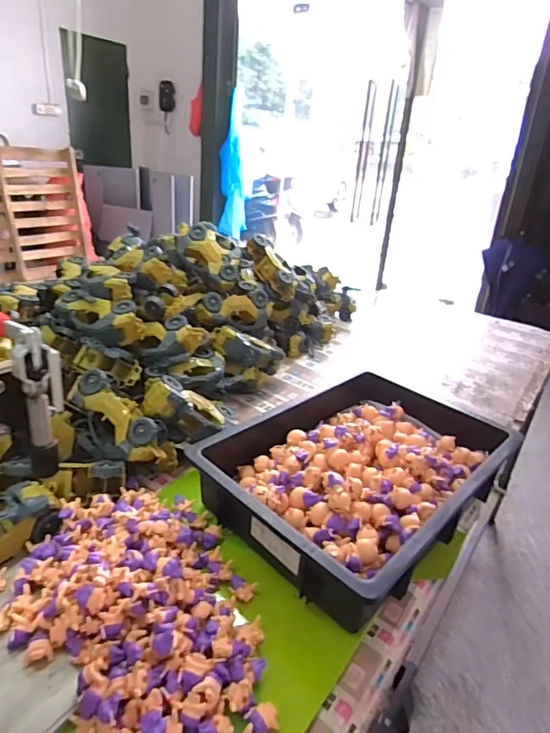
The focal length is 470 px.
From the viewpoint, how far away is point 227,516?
647 millimetres

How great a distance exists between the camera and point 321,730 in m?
0.46

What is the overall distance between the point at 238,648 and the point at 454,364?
949 mm

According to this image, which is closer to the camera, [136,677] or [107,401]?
[136,677]

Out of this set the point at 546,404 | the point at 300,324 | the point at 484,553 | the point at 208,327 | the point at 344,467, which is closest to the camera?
the point at 344,467

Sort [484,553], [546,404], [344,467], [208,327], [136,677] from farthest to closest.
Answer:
[546,404] → [484,553] → [208,327] → [344,467] → [136,677]

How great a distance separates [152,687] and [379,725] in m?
0.63

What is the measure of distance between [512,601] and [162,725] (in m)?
1.33

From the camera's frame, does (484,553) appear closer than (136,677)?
No

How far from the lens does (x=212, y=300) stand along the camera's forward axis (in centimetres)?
96.0

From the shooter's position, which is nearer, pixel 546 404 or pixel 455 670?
pixel 455 670

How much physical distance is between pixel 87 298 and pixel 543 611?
1.51m

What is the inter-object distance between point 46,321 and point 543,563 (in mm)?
1624

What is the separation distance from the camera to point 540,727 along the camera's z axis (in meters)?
1.11

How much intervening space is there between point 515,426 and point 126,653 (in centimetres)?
83.9

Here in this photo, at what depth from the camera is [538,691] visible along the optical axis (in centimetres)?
119.1

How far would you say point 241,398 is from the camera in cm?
99.7

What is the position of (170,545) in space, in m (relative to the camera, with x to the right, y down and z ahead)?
(-0.131, 0.222, 0.594)

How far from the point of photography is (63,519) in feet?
2.01

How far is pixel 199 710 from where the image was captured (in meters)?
0.44

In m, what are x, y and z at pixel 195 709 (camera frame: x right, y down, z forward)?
(-0.073, 0.313, 0.442)

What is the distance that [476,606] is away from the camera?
4.557ft

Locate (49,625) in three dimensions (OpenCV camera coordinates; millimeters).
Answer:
(-231, 265, 490)
